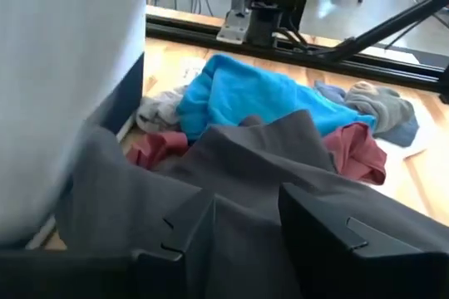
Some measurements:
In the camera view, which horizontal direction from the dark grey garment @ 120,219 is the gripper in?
right
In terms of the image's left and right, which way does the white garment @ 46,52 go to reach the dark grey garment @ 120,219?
right
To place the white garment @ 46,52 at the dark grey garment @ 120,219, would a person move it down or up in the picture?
down
